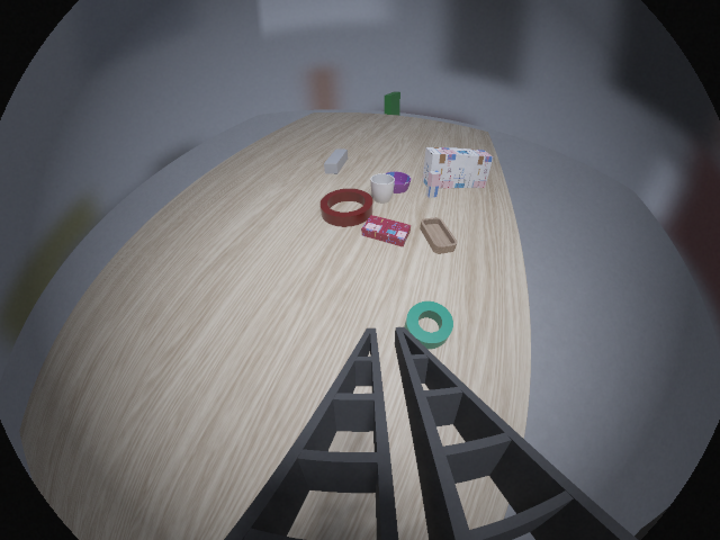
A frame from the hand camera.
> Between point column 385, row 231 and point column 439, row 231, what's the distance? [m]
Approximately 0.106 m
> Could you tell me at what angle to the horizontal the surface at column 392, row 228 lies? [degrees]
Approximately 0 degrees
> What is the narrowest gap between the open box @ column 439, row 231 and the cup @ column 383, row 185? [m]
Approximately 0.096 m
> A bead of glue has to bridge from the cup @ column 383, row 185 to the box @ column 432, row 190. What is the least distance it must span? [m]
Approximately 0.079 m
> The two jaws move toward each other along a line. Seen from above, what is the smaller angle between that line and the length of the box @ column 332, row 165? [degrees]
Approximately 78 degrees
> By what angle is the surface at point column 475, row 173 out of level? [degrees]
Approximately 90 degrees
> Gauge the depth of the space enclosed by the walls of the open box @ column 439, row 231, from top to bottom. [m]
Approximately 0.012 m
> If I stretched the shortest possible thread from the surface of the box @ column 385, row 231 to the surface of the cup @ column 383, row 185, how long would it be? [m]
Approximately 0.064 m
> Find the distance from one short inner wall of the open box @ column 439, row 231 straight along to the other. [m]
Approximately 0.072 m
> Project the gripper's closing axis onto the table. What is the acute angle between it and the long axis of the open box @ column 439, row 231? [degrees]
Approximately 79 degrees
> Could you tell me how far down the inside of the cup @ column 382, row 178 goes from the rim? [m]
Approximately 0.048 m
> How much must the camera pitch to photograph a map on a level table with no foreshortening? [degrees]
Approximately 41 degrees
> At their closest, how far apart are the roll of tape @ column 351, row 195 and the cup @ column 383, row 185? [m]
Approximately 0.010 m
